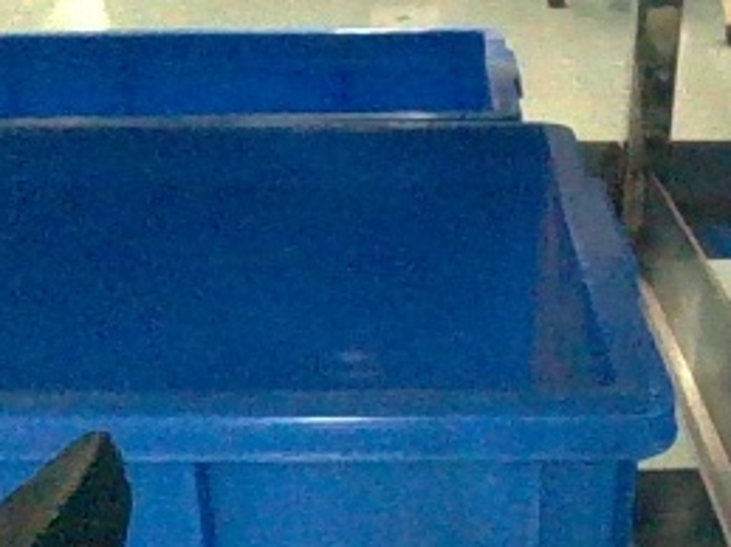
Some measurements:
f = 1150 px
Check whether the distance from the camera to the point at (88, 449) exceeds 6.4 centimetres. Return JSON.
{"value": true}
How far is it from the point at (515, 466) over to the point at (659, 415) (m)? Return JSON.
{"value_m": 0.044}
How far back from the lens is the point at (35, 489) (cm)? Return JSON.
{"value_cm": 9.3}
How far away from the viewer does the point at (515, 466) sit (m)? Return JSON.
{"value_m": 0.330}
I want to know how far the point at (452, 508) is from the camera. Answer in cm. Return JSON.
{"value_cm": 33.8}
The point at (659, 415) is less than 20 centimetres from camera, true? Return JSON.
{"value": false}
